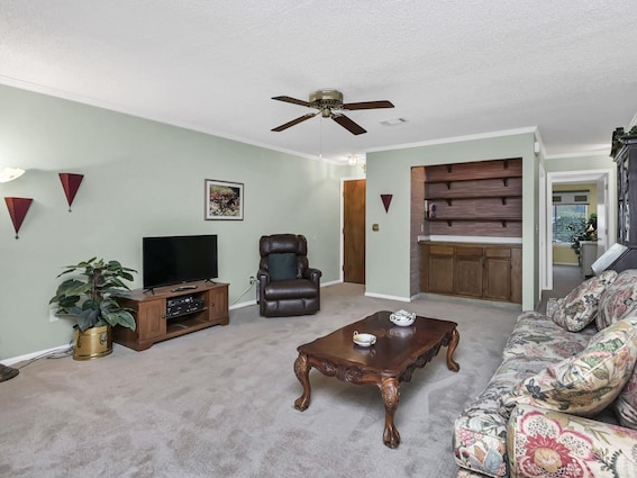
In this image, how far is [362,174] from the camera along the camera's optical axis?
740 centimetres

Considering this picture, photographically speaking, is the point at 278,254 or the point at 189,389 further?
the point at 278,254

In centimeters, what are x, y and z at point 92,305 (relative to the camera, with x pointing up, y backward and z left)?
(-61, -353, 209)

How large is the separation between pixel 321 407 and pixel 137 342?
210cm

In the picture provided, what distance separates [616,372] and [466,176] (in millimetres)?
5105

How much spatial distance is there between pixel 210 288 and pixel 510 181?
4.66m

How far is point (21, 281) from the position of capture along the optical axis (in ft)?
11.2

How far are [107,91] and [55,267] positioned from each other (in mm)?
1726

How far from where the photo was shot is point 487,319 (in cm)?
471

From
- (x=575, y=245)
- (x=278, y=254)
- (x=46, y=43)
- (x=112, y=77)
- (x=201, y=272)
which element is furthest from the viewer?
(x=575, y=245)

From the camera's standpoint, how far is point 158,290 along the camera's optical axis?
4105mm

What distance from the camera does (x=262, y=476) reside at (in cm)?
184

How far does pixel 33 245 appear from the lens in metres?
3.47

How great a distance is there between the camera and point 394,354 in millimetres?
2336

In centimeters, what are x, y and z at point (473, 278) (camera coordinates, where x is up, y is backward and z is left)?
(-60, -575, -236)

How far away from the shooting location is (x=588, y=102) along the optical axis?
3826mm

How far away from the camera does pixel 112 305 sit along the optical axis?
3.59 m

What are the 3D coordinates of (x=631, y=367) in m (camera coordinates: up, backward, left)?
(-0.45, -1.33, -1.11)

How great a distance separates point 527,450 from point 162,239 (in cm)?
382

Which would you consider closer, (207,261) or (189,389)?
(189,389)

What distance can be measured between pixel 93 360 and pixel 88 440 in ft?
4.75

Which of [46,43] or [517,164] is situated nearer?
[46,43]

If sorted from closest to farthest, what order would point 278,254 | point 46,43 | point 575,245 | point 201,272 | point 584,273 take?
point 46,43 → point 201,272 → point 278,254 → point 584,273 → point 575,245
